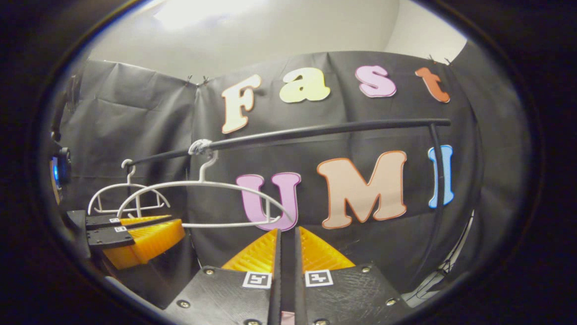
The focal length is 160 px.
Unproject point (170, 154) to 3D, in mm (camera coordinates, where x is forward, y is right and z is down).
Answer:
(284, -266, -21)

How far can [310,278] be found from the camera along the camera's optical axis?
0.194ft

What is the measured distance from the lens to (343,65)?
2.178ft

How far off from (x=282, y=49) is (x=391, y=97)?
831 millimetres

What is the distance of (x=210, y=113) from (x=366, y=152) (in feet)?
2.77

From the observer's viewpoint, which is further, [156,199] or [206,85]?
[206,85]

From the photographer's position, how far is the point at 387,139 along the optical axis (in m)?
0.49

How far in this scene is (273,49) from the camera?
0.86 metres

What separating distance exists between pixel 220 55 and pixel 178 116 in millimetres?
674

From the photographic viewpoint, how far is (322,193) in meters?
0.53

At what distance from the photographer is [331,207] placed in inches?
19.63

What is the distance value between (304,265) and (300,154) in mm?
516

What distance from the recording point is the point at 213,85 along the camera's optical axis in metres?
0.92

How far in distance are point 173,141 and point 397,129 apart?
1.05m

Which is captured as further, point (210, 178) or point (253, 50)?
point (253, 50)

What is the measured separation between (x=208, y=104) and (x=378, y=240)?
1179 mm

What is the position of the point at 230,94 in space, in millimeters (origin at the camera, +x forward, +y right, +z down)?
(813, -345, -459)

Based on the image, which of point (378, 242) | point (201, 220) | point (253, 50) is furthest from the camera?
point (253, 50)

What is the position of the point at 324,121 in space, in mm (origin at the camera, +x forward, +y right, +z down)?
(600, 144, -184)

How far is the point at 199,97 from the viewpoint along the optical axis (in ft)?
3.01

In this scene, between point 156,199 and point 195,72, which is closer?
point 156,199

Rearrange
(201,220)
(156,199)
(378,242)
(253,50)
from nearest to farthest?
(378,242), (156,199), (201,220), (253,50)

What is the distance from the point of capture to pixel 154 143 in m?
0.56
